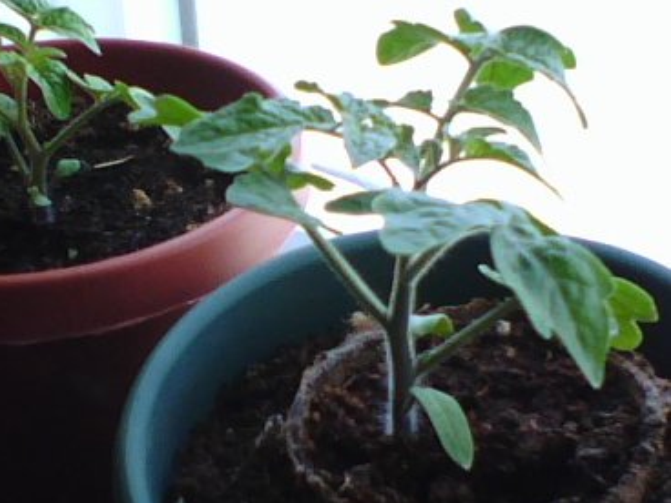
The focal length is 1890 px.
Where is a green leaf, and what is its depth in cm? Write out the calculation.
Pixel: (558, 290)
Endpoints: (509, 223), (604, 374)
Size in the image = √((604 − 509)² + (374 − 223)²) = 178 px
Actual size ≈ 3.7 cm
Distance from the camera = focal length × actual size ÷ size in the image = 1890 × 3.7 ÷ 178 = 39.3 cm
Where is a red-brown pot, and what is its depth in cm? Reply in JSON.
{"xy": [24, 325], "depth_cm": 51.4}
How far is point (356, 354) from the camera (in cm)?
50.1
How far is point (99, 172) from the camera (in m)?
0.607
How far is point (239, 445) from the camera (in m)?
0.498
